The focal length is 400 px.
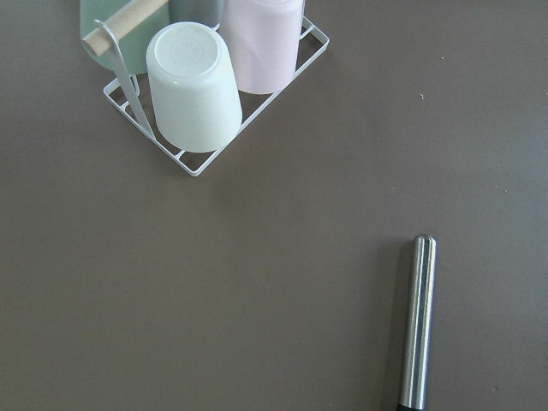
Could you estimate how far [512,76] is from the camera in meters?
0.506

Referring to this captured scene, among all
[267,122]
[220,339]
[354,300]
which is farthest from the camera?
[267,122]

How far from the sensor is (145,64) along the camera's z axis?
1.052ft

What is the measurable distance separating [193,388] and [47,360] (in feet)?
0.455

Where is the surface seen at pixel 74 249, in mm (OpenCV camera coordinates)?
(-197, 41, 394)

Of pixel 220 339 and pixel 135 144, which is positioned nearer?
pixel 220 339

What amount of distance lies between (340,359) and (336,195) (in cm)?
17.1

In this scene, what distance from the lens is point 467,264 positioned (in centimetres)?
44.4

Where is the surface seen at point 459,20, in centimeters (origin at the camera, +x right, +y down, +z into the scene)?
(23.9, -24.2, 51.4)

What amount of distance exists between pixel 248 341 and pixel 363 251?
0.153 m

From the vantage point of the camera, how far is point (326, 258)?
425 mm

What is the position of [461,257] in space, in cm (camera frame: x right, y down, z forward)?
(20.9, 5.5, 44.5)

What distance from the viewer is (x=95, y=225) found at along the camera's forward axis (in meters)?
0.401

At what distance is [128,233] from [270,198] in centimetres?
15.0

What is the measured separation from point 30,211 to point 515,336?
0.526 m

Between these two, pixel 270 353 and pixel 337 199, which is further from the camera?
pixel 337 199

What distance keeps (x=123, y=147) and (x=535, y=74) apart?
1.695 feet

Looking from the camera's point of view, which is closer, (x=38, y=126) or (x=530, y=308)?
(x=38, y=126)

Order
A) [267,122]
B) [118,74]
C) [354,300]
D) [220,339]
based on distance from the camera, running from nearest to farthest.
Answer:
[118,74], [220,339], [354,300], [267,122]

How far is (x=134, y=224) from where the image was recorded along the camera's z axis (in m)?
0.407

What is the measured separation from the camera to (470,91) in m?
0.493

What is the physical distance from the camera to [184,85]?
0.900 feet

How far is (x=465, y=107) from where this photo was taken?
1.599ft
